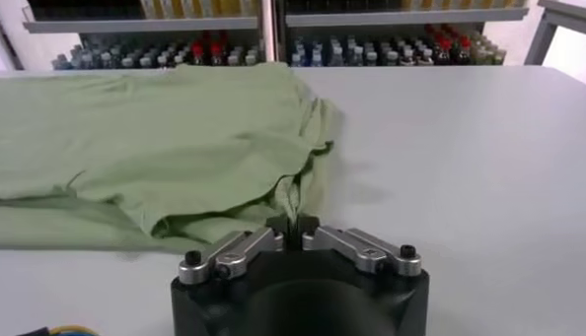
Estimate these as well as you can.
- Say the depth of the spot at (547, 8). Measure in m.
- Approx. 0.921 m.
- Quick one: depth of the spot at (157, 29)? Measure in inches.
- Approx. 46.8 in.
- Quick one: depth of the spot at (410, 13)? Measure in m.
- Approx. 1.124 m.
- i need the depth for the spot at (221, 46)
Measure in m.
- Approx. 1.294 m.
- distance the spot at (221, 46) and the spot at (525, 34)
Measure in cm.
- Approx. 143.0 cm.
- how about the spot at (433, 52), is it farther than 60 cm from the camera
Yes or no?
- Yes.
